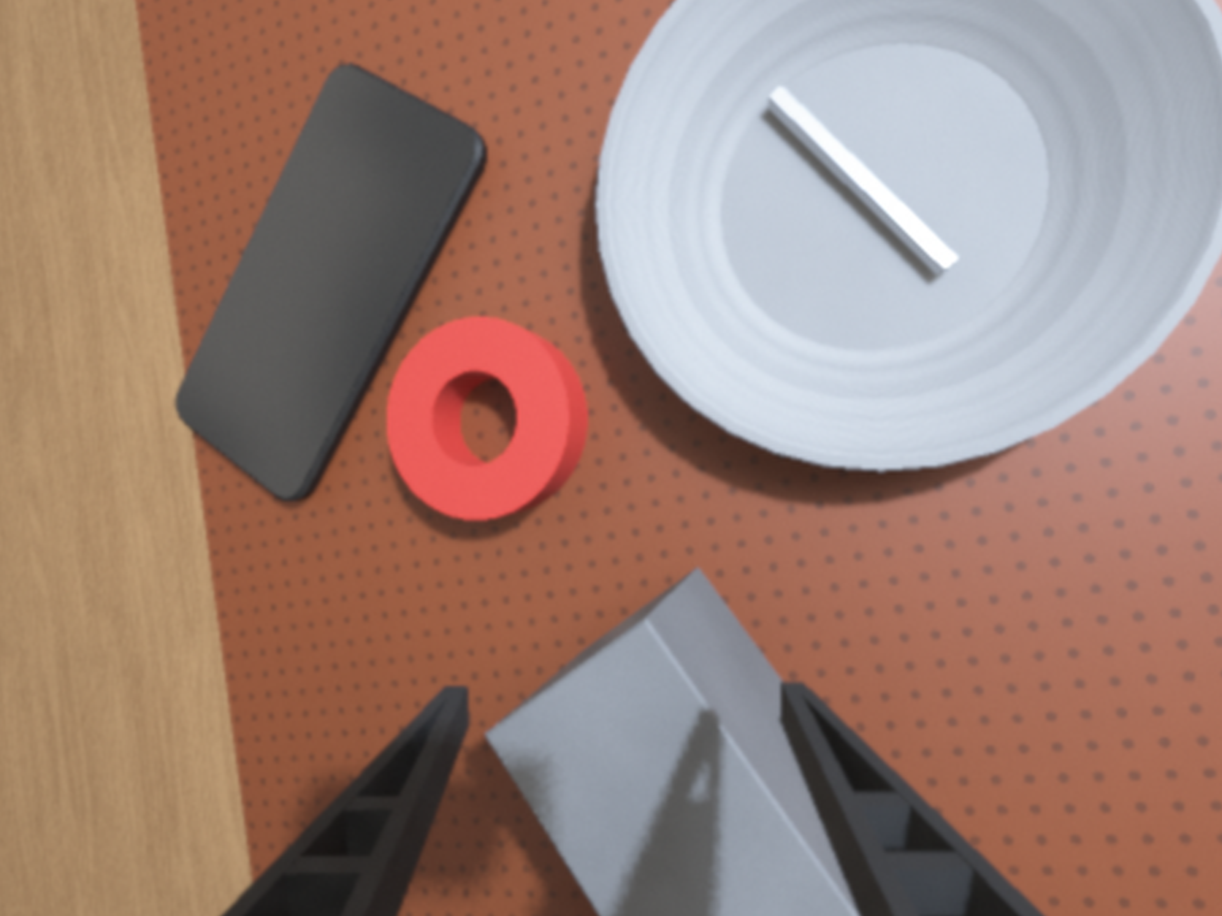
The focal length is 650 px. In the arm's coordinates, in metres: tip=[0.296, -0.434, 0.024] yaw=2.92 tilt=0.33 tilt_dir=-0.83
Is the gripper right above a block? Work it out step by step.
Block: at (684, 798)
Where the gripper would land: (714, 583)
Offset right in the image: about 0.003 m
Offset up in the image: about -0.033 m
Image right, in the arm's axes = (cos(yaw), sin(yaw)) = (cos(2.92), sin(2.92)) = (-0.976, 0.220)
Image up, in the arm's axes = (-sin(yaw), cos(yaw)) = (-0.220, -0.976)
Move = offset right * image right + offset up * image up = 0.003 * (-0.976, 0.220) + (-0.033) * (-0.220, -0.976) = (0.004, 0.033) m
Goal = tip + move = (0.296, -0.434) + (0.004, 0.033) = (0.300, -0.401) m
Distance to move = sqrt(0.004^2 + 0.033^2) = 0.033 m
Lined up (within 0.02 m)? 0.033 >= 0.02, so no
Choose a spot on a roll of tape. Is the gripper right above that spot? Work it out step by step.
Roll of tape: at (440, 407)
Where the gripper would land: (714, 583)
Offset right in the image: about -0.092 m
Offset up in the image: about 0.060 m
Image right, in the arm's axes = (cos(yaw), sin(yaw)) = (cos(2.92), sin(2.92)) = (-0.976, 0.220)
Image up, in the arm's axes = (-sin(yaw), cos(yaw)) = (-0.220, -0.976)
Move = offset right * image right + offset up * image up = -0.092 * (-0.976, 0.220) + 0.060 * (-0.220, -0.976) = (0.077, -0.079) m
Goal = tip + move = (0.296, -0.434) + (0.077, -0.079) = (0.373, -0.513) m
Distance to move = sqrt(0.077^2 + (-0.079)^2) = 0.110 m
Lined up (within 0.02 m)? 0.110 >= 0.02, so no
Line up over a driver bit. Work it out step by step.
Driver bit: at (862, 180)
Where the gripper would land: (714, 583)
Offset right in the image: about 0.047 m
Offset up in the image: about 0.121 m
Image right, in the arm's axes = (cos(yaw), sin(yaw)) = (cos(2.92), sin(2.92)) = (-0.976, 0.220)
Image up, in the arm's axes = (-sin(yaw), cos(yaw)) = (-0.220, -0.976)
Move = offset right * image right + offset up * image up = 0.047 * (-0.976, 0.220) + 0.121 * (-0.220, -0.976) = (-0.072, -0.108) m
Goal = tip + move = (0.296, -0.434) + (-0.072, -0.108) = (0.224, -0.542) m
Distance to move = sqrt((-0.072)^2 + (-0.108)^2) = 0.130 m
Lined up before the move (within 0.02 m)? 0.130 >= 0.02, so no
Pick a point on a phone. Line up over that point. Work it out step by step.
Phone: at (329, 277)
Where the gripper would land: (714, 583)
Offset right in the image: about -0.141 m
Offset up in the image: about 0.113 m
Image right, in the arm's axes = (cos(yaw), sin(yaw)) = (cos(2.92), sin(2.92)) = (-0.976, 0.220)
Image up, in the arm's axes = (-sin(yaw), cos(yaw)) = (-0.220, -0.976)
Move = offset right * image right + offset up * image up = -0.141 * (-0.976, 0.220) + 0.113 * (-0.220, -0.976) = (0.113, -0.141) m
Goal = tip + move = (0.296, -0.434) + (0.113, -0.141) = (0.409, -0.575) m
Distance to move = sqrt(0.113^2 + (-0.141)^2) = 0.181 m
Lined up before the move (within 0.02 m)? 0.181 >= 0.02, so no
